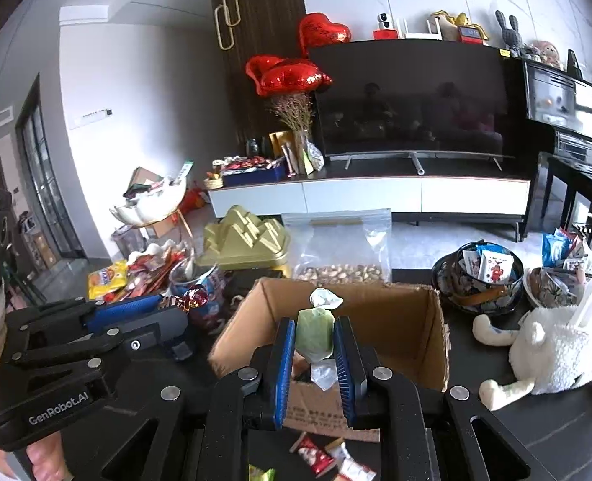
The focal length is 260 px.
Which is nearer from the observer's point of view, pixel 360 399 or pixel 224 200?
pixel 360 399

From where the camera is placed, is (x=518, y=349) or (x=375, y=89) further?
(x=375, y=89)

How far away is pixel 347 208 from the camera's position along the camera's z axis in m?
1.384

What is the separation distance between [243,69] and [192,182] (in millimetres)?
1694

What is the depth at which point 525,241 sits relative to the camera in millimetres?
1084

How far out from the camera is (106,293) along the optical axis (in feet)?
1.554

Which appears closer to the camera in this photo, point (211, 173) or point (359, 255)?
point (359, 255)

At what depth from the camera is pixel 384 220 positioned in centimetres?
42.3

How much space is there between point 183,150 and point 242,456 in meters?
3.108

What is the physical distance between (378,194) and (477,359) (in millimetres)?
1082

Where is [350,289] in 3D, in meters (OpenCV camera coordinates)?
(0.066, 0.060, 0.307)

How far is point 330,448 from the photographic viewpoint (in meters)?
0.243

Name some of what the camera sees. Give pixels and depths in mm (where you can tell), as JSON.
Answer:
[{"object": "red-and-white packet", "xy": [347, 479]}, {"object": "pale green wrapped candy", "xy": [315, 335], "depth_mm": 119}, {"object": "dark table", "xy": [540, 435]}, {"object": "white plush toy", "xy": [557, 352]}, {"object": "red packet", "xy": [312, 454], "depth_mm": 231}]

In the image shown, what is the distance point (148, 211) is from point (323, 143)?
1.249 meters

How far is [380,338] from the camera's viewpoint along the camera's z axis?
0.329m

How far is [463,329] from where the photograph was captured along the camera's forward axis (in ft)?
1.171

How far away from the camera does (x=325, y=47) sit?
1177 millimetres

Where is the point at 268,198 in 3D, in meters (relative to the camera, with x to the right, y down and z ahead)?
(-0.158, -0.243, 1.483)
